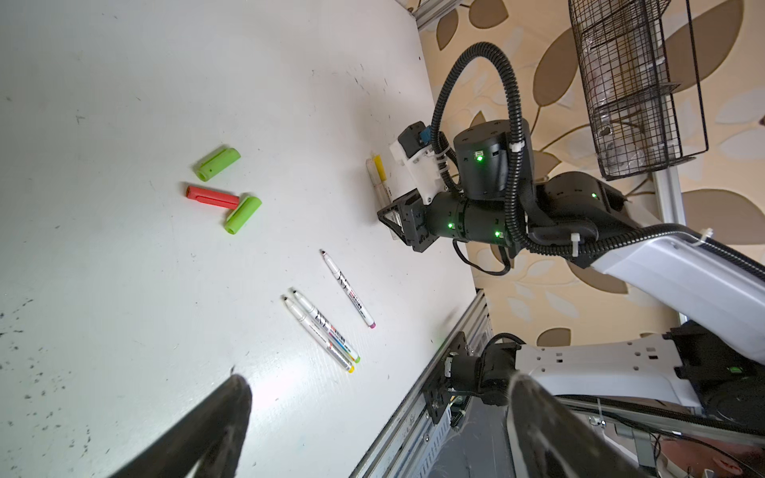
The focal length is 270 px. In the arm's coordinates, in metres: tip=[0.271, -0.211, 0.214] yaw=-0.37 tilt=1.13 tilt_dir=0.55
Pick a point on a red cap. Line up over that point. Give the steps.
Red cap: at (208, 196)
Spot straight below the gripper: (186, 361)
Error right in the picture ≈ -0.013 m (measured in the arm's xy plane; from this camera angle, the point appears right of the landing spot)
Error up in the picture ≈ 0.125 m
Picture right, in the arm's axes = (cos(yaw), sin(yaw)) = (cos(-0.37), sin(-0.37)) = (0.932, -0.362)
Picture up, in the arm's axes = (-sin(yaw), cos(yaw)) = (0.362, 0.932)
Move = error right * picture right + error up * picture up = -0.013 * (0.932, -0.362) + 0.125 * (0.362, 0.932) = (0.033, 0.121) m
Goal = tip + move = (0.271, -0.211) + (0.033, 0.121) = (0.304, -0.090) m
Length of the move = sqrt(0.033^2 + 0.121^2) = 0.125 m
Lined up already (within 0.02 m)? 0.125 >= 0.02, so no
